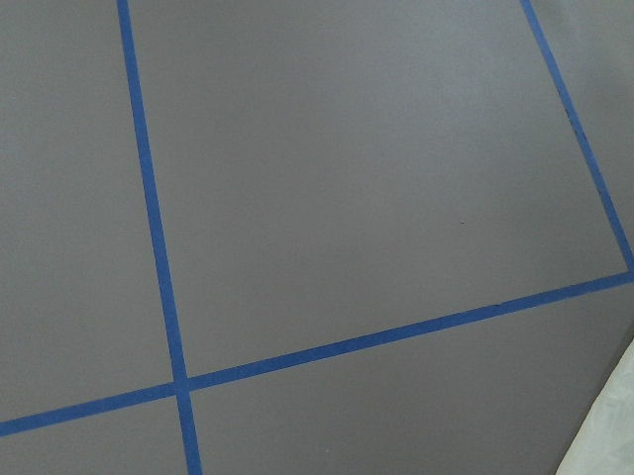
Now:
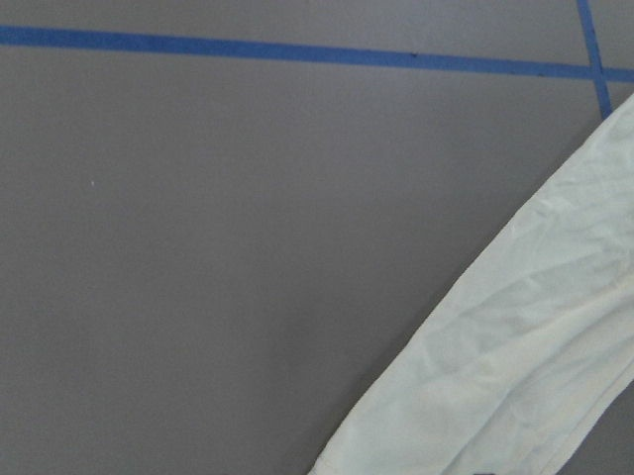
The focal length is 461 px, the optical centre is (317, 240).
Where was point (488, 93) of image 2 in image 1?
[556, 316]
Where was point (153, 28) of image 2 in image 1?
[337, 338]
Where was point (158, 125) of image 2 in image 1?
[353, 401]
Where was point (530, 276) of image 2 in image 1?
[611, 451]
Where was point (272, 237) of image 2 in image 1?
[433, 460]
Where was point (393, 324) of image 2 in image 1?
out of view
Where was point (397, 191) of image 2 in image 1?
[506, 408]
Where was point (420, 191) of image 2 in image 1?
[522, 404]
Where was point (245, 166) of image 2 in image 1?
[407, 415]
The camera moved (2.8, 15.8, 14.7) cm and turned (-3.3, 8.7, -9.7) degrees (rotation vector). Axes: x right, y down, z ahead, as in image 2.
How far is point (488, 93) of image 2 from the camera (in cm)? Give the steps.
In image 1: (556, 316)
Lens distortion: small
Without the rotation = (556, 316) rotated by (3.3, -8.7, 9.7) degrees = (459, 316)
Disparity in y = 316 − 93 = 223 px
Pixels from centre = 316 − 240 = 76 px
Depth = (focal length × move down − pixels from centre × move ahead) / disparity = (461 × 15.8 − 76 × 14.7) / 223 = (7283.8 − 1117.2) / 223 = 6166.6 / 223 = 27.7 cm
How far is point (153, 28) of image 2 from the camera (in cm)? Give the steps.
In image 1: (337, 338)
Lens distortion: small
Without the rotation = (337, 338) rotated by (3.3, -8.7, 9.7) degrees = (253, 307)
Disparity in y = 307 − 28 = 279 px
Pixels from centre = 307 − 240 = 67 px
Depth = (focal length × move down − pixels from centre × move ahead) / disparity = (461 × 15.8 − 67 × 14.7) / 279 = (7283.8 − 984.9) / 279 = 6298.9 / 279 = 22.6 cm
